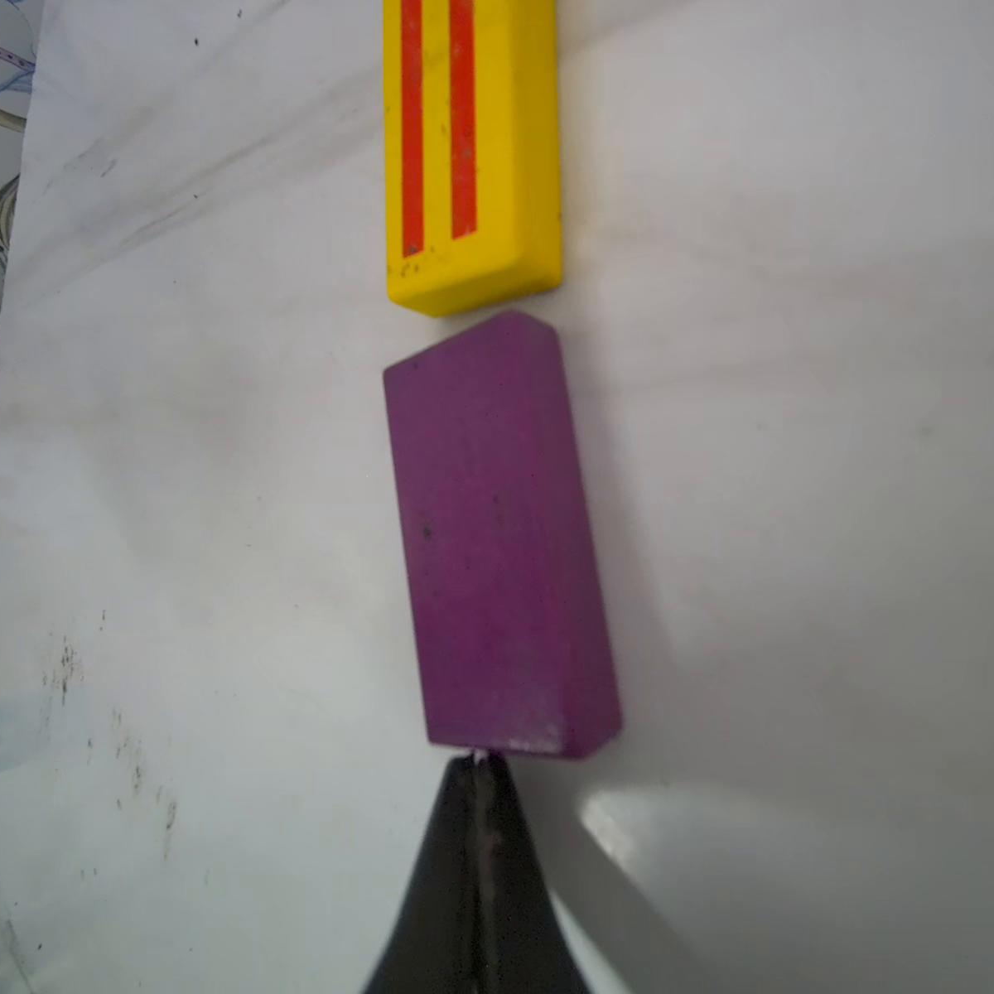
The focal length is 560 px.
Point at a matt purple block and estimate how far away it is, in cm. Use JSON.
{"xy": [500, 533], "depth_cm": 7.8}
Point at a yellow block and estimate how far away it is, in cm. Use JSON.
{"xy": [471, 146], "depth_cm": 8.5}
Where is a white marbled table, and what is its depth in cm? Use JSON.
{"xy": [902, 516], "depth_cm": 6.3}
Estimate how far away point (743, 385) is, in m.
0.073
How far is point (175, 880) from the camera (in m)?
0.169
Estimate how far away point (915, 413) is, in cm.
6.2
